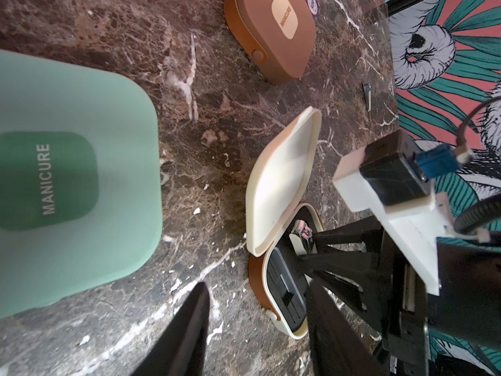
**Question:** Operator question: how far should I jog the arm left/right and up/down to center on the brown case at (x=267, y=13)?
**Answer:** right 12 millimetres, then up 103 millimetres

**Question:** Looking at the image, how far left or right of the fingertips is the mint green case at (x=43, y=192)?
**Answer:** left 97 millimetres

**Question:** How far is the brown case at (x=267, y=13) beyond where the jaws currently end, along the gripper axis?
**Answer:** approximately 206 millimetres

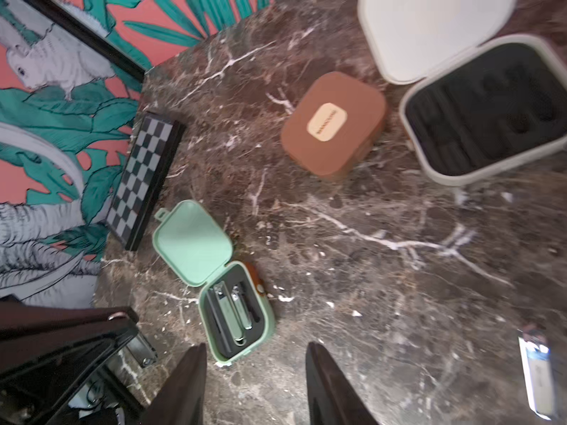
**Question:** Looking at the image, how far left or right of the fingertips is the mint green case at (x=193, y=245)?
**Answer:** left 93 millimetres

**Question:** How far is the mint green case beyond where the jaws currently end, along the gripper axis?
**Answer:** approximately 246 millimetres

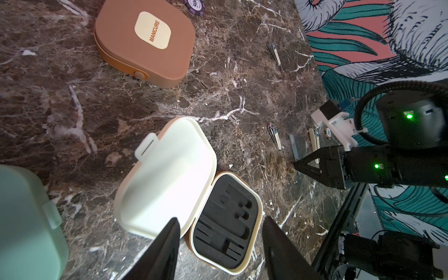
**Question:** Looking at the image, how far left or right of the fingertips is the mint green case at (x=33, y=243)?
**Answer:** left 137 millimetres

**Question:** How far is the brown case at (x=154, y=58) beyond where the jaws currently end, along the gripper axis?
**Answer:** approximately 150 millimetres

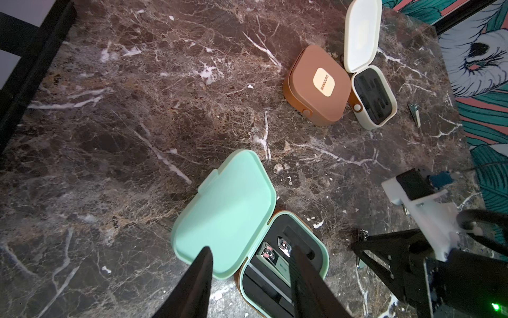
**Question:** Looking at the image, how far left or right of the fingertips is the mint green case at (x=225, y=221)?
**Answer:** left 24 millimetres

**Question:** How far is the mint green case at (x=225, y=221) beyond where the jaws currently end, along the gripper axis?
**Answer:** approximately 67 millimetres

